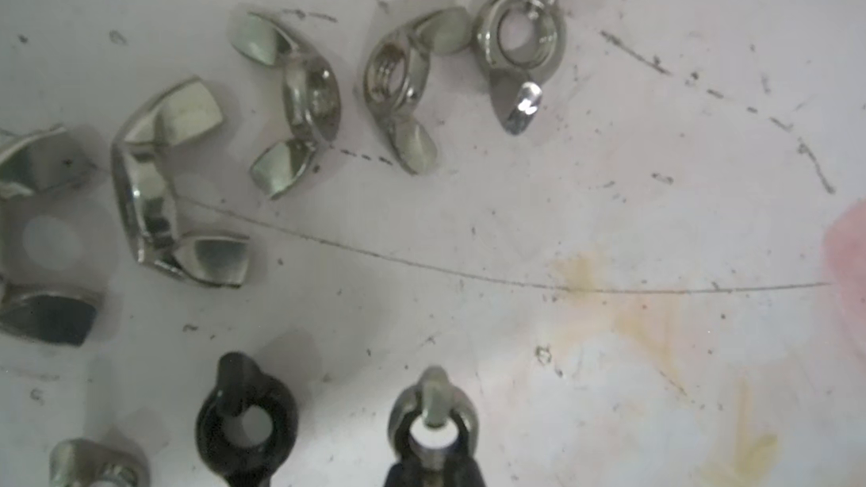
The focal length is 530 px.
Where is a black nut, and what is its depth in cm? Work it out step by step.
Pixel: (244, 443)
Opposite edges: (195, 444), (275, 472)
Apparent size = sqrt((275 - 195)^2 + (472 - 444)^2) = 85 px
Actual size ≈ 1.7 cm
Distance from the camera = focal length * actual size / apparent size = 530 * 1.7 / 85 = 10.6 cm
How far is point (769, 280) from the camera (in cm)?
14.3
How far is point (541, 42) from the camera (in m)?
0.119
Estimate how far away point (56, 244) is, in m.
0.104
